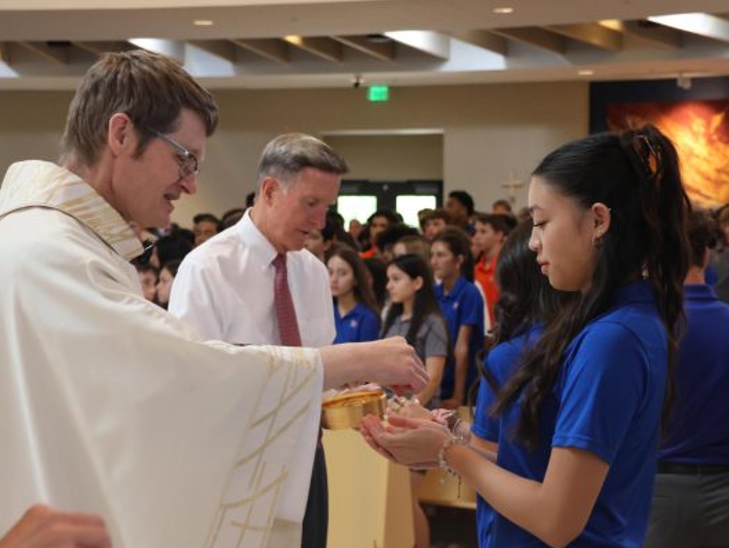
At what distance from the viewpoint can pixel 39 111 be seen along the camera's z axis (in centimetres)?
1933

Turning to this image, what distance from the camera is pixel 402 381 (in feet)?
8.06

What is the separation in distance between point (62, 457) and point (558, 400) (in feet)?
2.92

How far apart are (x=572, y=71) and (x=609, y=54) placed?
3.03ft

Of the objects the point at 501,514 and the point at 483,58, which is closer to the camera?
the point at 501,514

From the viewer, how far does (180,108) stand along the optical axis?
7.84 ft

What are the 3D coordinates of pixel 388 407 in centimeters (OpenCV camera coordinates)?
(5, 29, 273)

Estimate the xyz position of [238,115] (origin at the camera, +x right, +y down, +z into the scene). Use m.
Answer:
(-1.92, -2.41, 18.93)

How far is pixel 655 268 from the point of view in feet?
7.60

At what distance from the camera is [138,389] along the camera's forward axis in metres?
2.15

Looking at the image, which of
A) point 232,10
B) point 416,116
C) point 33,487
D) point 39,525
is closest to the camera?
point 39,525

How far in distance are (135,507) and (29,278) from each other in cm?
43

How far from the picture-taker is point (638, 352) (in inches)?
86.8

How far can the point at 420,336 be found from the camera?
665 centimetres

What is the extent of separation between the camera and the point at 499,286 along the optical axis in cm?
336

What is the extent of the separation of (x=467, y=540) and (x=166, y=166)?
5229mm

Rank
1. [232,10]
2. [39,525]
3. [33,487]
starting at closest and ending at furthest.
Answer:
[39,525]
[33,487]
[232,10]

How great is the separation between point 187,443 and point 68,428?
0.67 feet

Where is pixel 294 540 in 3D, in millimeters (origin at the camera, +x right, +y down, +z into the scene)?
(-181, 693, 3249)

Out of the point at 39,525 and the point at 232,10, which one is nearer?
the point at 39,525

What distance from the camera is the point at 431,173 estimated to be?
20000mm

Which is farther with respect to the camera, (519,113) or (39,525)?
(519,113)

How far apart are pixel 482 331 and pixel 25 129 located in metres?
13.8
